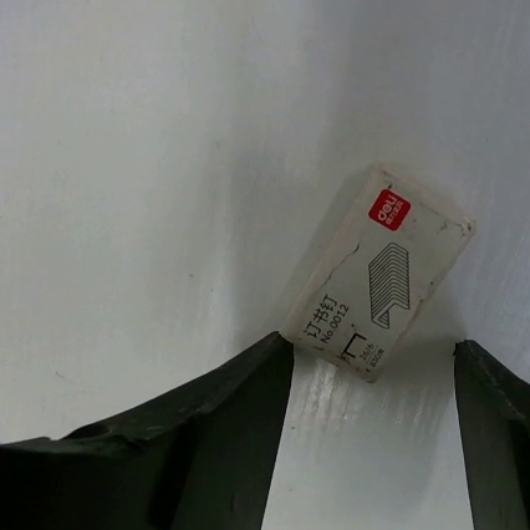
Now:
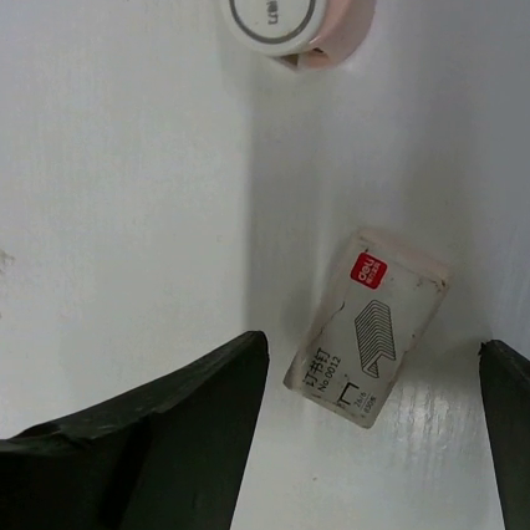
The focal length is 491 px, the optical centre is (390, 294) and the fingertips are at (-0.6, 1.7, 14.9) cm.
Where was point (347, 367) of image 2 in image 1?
[355, 317]
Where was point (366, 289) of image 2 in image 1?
[385, 230]
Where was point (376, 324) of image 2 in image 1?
[392, 269]
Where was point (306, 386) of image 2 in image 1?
[308, 337]
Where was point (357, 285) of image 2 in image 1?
[375, 225]
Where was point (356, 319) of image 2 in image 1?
[370, 263]
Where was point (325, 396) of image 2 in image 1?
[328, 348]
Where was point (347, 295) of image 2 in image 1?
[363, 236]
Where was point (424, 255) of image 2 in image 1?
[445, 198]
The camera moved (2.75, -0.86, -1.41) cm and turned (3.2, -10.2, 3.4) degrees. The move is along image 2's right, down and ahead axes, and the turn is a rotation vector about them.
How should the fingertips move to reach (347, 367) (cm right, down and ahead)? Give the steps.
Match in image 1: (355, 317)
Lens distortion: small
Corrected for the turn = (355, 317) rotated by (-3.2, 10.2, -3.4) degrees = (445, 344)
Disparity in x = 445 − 347 = 98 px
Pixels from centre = 445 − 390 = 55 px
Depth = (focal length × move right − pixels from centre × move ahead) ÷ disparity = (491 × 2.75 − 55 × (-1.41)) ÷ 98 = (1350.25 − (-77.55)) ÷ 98 = 1427.8 ÷ 98 = 14.6 cm
Right of the camera = (x − centre x) × depth ÷ focal length = (347 − 390) × 14.6 ÷ 491 = -1.3 cm
Down from the camera = (y − centre y) × depth ÷ focal length = (367 − 294) × 14.6 ÷ 491 = 2.2 cm
From the fingertips = (right, down, depth) − fingertips = (-1.3, 2.2, 14.6) − (-0.6, 1.7, 14.9) = (-0.7, 0.5, -0.3) cm
Would closing now pinch that exact spot? yes
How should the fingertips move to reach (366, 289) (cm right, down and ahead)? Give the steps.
Match in image 1: (385, 230)
Lens distortion: small
Corrected for the turn = (385, 230) rotated by (-3.2, 10.2, -3.4) degrees = (470, 255)
Disparity in x = 470 − 366 = 104 px
Pixels from centre = 470 − 390 = 80 px
Depth = (focal length × move right − pixels from centre × move ahead) ÷ disparity = (491 × 2.75 − 80 × (-1.41)) ÷ 104 = (1350.25 − (-112.8)) ÷ 104 = 1463.05 ÷ 104 = 14.1 cm
Right of the camera = (x − centre x) × depth ÷ focal length = (366 − 390) × 14.1 ÷ 491 = -0.7 cm
Down from the camera = (y − centre y) × depth ÷ focal length = (289 − 294) × 14.1 ÷ 491 = -0.1 cm
From the fingertips = (right, down, depth) − fingertips = (-0.7, -0.1, 14.1) − (-0.6, 1.7, 14.9) = (-0.1, -1.8, -0.8) cm
Would closing now pinch that exact spot? no
